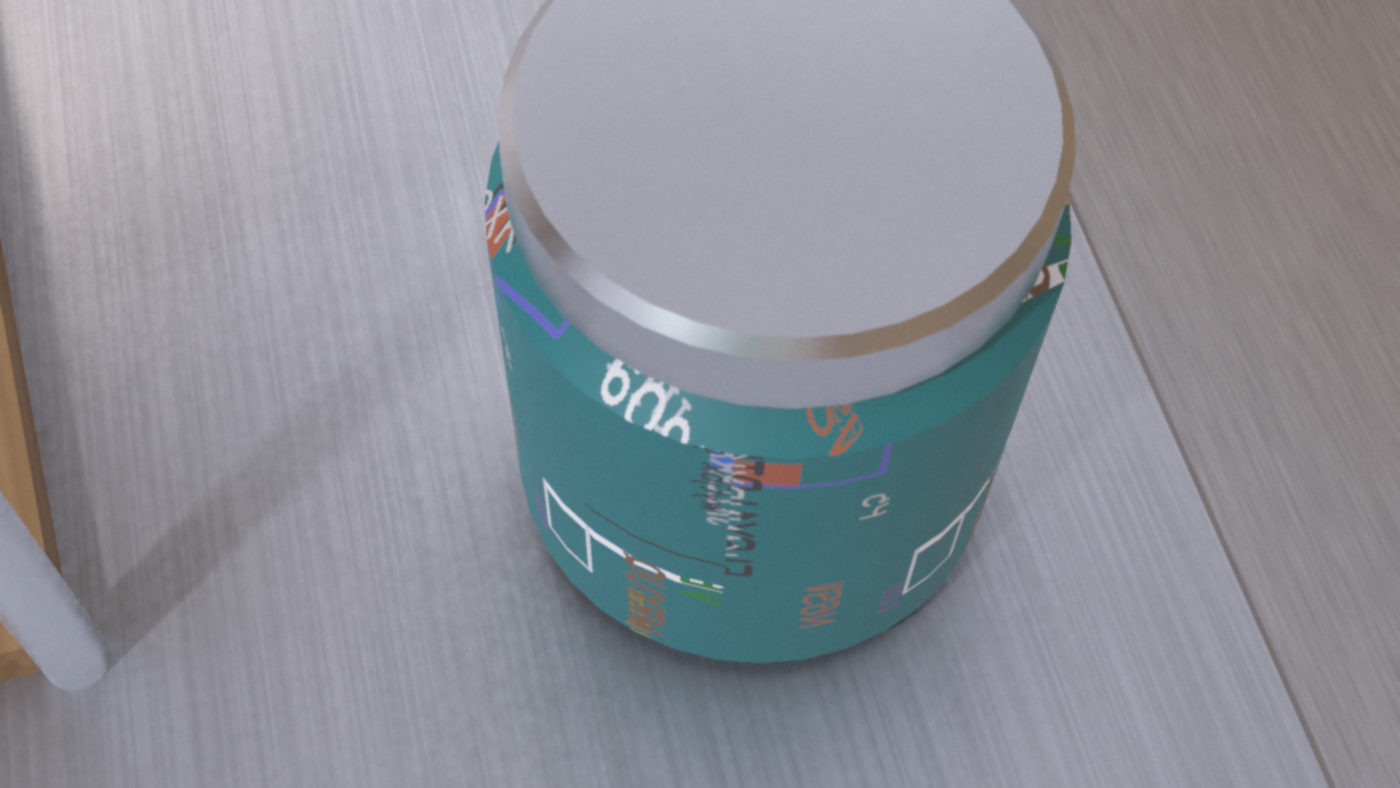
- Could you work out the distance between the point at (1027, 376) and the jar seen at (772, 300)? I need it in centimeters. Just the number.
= 5.0
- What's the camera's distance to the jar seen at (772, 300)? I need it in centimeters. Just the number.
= 20.4
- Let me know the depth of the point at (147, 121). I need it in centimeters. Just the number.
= 33.5
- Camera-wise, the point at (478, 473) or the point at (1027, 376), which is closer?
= point at (1027, 376)
